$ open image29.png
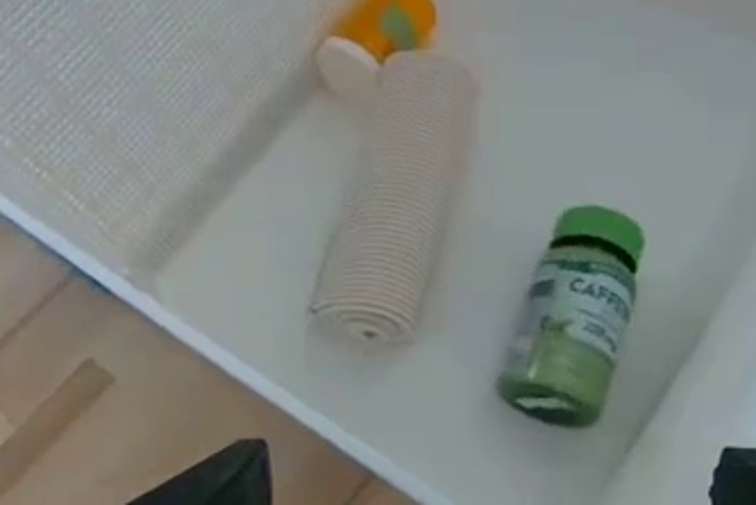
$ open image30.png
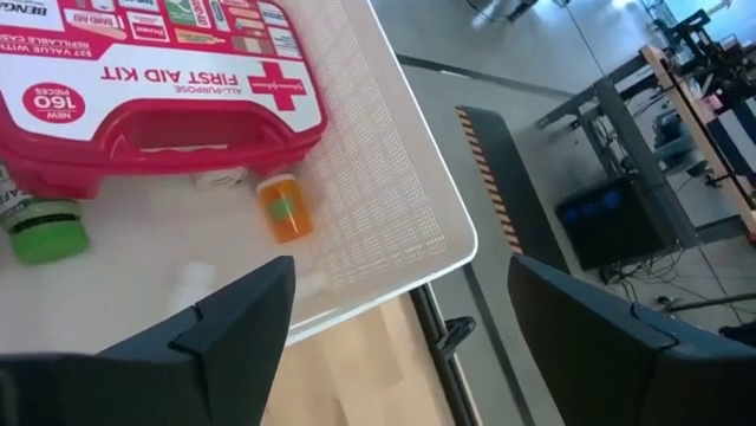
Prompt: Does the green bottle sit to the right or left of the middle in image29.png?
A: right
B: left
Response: A

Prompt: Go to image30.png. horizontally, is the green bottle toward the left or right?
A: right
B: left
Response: B

